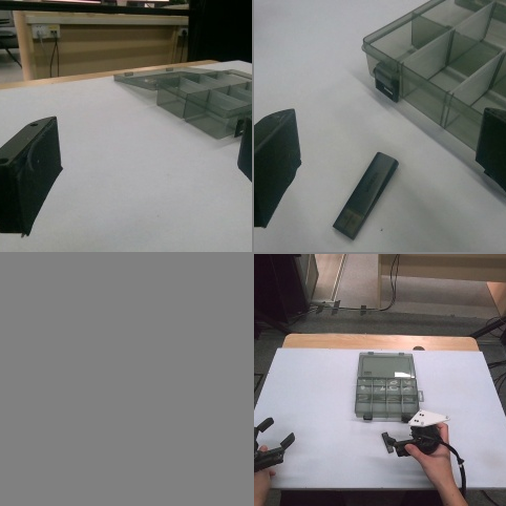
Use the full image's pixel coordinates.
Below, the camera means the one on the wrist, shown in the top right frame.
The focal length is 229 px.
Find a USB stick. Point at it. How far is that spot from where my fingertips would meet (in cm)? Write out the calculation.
Where the fingertips would meet: at (390, 139), depth ≈ 11.2 cm
USB stick: at (366, 193), depth ≈ 15.3 cm
Ahead = object depth − fingertip depth = 15.3 − 11.2 = 4.1 cm
Right of the fingertips ≈ -1.2 cm
Down from the fingertips ≈ 3.9 cm
Total distance = √(ahead² + right² + down²) = √(4.1² + (-1.2)² + 3.9²) = 5.8 cm
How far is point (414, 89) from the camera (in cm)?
18.0
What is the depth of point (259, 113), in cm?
21.9
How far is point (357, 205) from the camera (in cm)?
14.9
